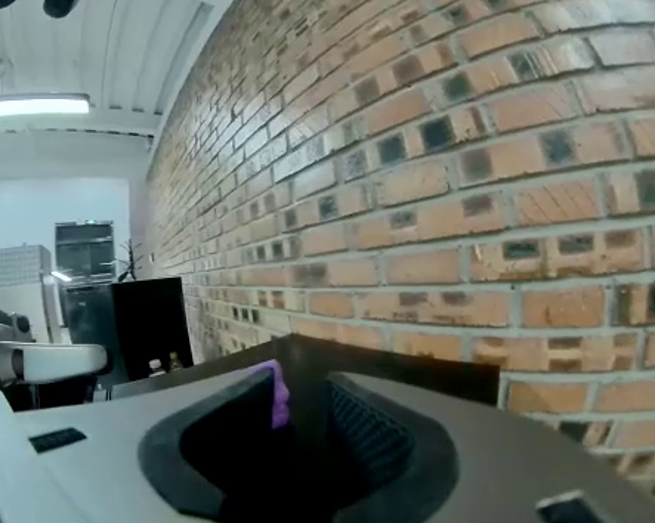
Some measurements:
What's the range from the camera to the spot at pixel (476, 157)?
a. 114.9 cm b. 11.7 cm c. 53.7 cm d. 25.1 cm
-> d.
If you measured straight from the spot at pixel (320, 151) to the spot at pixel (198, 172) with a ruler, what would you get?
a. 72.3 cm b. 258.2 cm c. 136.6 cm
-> a.
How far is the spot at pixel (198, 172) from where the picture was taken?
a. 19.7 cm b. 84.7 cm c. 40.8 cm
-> b.
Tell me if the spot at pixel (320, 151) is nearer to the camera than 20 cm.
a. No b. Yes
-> a.
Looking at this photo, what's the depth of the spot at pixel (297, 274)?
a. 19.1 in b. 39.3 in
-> a.
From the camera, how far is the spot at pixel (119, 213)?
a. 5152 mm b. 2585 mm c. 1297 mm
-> b.
